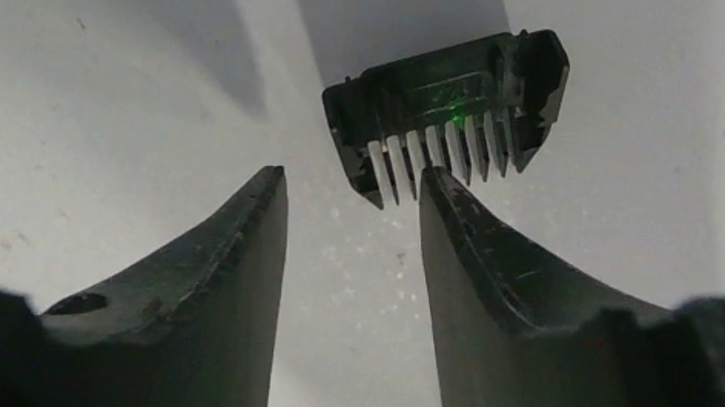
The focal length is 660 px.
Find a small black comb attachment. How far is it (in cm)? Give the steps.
Pixel: (449, 109)
Edge pixels: (337, 148), (564, 87)
Apparent span = √((564 − 337)² + (148 − 87)²) = 235 px
Actual span ≈ 4.9 cm
Depth = focal length × actual span ÷ apparent span = 660 × 4.9 ÷ 235 = 13.8 cm
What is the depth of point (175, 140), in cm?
15.8
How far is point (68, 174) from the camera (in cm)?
15.8
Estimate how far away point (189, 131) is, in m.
0.157
